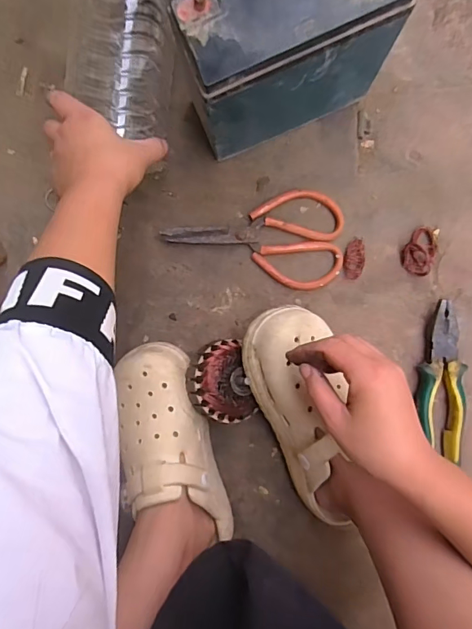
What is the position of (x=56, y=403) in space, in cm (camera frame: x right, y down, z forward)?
(-8.7, 4.3, 21.5)

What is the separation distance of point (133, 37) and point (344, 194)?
266 mm

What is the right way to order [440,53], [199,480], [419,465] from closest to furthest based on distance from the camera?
[419,465] → [199,480] → [440,53]

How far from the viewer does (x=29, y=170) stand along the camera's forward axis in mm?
527

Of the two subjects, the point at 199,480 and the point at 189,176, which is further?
the point at 189,176

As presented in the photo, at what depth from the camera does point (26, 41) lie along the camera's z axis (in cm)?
52.1

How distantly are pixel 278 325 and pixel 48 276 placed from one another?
8.98 inches

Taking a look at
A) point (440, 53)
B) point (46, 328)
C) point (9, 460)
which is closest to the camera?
point (9, 460)

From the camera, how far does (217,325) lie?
0.519 m

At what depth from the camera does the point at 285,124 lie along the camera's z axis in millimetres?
496

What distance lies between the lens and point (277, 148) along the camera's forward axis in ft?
1.679

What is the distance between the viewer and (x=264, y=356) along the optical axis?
17.06 inches

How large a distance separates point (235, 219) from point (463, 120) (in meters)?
0.278

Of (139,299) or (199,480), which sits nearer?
(199,480)

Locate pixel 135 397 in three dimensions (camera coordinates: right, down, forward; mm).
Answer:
(-105, 87, 465)

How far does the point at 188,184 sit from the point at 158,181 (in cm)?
3.4

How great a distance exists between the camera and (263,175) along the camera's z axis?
0.513 meters

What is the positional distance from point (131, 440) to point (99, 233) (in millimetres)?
241

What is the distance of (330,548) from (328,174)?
446mm

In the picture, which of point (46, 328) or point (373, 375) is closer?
point (46, 328)

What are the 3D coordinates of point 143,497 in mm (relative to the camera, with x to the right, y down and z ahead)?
(-90, 179, 430)

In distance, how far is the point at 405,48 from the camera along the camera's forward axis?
513mm

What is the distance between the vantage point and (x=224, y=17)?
346 millimetres
